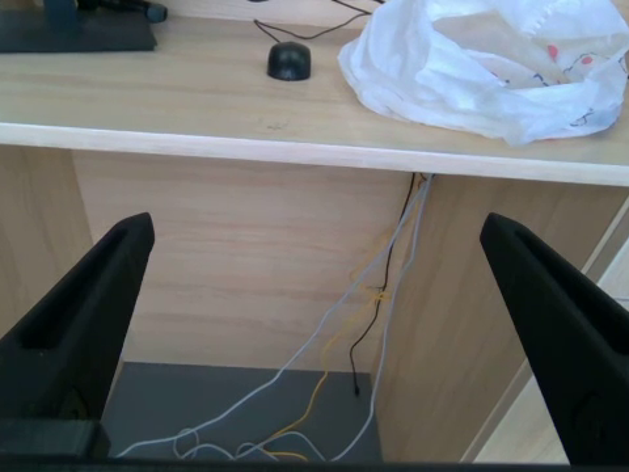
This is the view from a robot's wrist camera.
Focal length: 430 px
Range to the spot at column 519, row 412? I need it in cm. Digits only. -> 59.9
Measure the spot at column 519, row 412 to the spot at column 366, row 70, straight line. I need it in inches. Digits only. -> 19.5
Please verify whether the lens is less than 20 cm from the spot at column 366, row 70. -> Nope
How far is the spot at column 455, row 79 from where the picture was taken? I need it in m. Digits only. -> 0.340
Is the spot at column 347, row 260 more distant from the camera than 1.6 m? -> Nope
